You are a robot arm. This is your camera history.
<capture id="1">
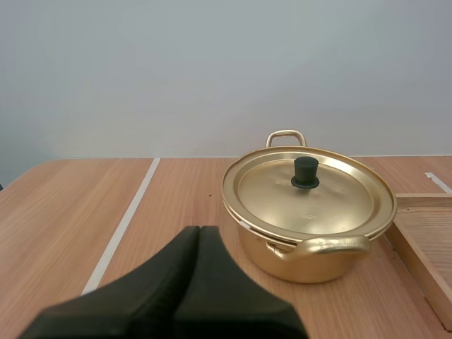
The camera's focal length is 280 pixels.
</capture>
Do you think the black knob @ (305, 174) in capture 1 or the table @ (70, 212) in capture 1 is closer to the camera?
The black knob

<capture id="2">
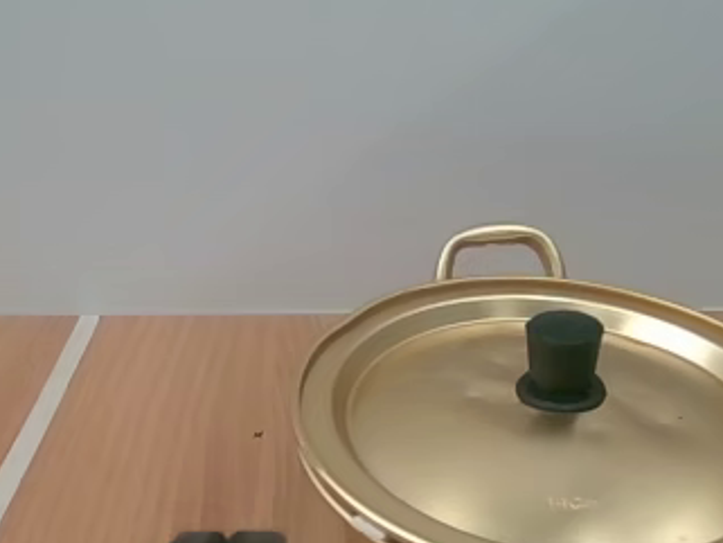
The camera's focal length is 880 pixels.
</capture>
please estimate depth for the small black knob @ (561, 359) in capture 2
0.264 m

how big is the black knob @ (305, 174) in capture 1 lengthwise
0.032 m

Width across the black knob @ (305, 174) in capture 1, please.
0.021 m

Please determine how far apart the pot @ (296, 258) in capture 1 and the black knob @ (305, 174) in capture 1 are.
0.084 m

